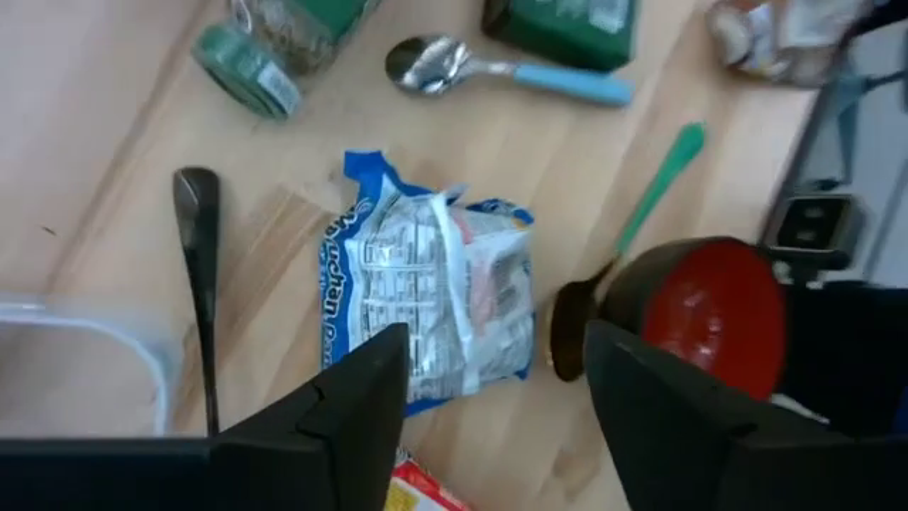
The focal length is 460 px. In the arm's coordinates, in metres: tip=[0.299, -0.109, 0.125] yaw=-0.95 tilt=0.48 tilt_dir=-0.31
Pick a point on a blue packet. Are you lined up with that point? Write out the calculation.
Blue packet: at (432, 297)
Spot straight below the gripper: (401, 291)
Error right in the picture ~ 0.012 m
Error up in the picture ~ -0.002 m
Picture right, in the arm's axes = (cos(yaw), sin(yaw)) = (cos(-0.95), sin(-0.95)) = (0.582, -0.813)
Picture up, in the arm's axes = (-sin(yaw), cos(yaw)) = (0.813, 0.582)
Move = error right * picture right + error up * picture up = 0.012 * (0.582, -0.813) + (-0.002) * (0.813, 0.582) = (0.005, -0.011) m
Goal = tip + move = (0.299, -0.109) + (0.005, -0.011) = (0.304, -0.120) m
Length of the move = sqrt(0.005**2 + (-0.011)**2) = 0.012 m
Lined up (within 0.02 m)? 0.012 < 0.02, so yes
